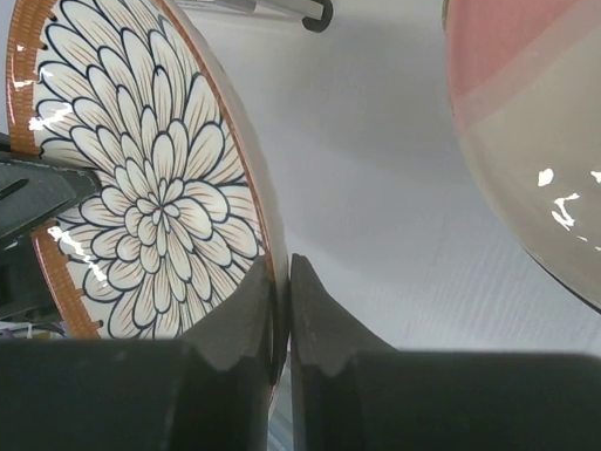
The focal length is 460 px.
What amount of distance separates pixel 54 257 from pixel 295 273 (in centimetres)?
18.9

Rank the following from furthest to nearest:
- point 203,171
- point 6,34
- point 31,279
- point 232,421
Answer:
point 6,34
point 31,279
point 203,171
point 232,421

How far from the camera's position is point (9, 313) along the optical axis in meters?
0.429

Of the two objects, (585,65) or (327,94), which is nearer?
(585,65)

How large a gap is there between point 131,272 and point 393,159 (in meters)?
0.165

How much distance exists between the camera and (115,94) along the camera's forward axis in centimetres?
20.3

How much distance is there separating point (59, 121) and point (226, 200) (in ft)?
0.380

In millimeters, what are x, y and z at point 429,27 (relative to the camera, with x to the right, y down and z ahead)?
(72, -111, 256)

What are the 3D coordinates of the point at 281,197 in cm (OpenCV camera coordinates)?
(-1.5, -2.2, 35.8)

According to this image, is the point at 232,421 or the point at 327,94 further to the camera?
the point at 327,94

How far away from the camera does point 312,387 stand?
1.80 inches

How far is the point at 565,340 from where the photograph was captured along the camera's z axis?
0.721 feet

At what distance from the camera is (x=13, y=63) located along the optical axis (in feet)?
0.683

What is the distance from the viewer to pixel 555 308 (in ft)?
0.726

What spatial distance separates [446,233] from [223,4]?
0.631 ft

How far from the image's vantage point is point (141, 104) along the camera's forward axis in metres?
0.195

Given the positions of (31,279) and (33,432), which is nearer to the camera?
(33,432)

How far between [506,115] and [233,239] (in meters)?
0.111

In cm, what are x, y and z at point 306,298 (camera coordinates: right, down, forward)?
(0.1, 1.6, 10.3)

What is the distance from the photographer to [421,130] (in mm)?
265

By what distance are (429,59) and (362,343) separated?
0.218 metres

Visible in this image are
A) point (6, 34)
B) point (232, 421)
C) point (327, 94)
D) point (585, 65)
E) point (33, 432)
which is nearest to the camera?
point (33, 432)

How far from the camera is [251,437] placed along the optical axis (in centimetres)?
6.2
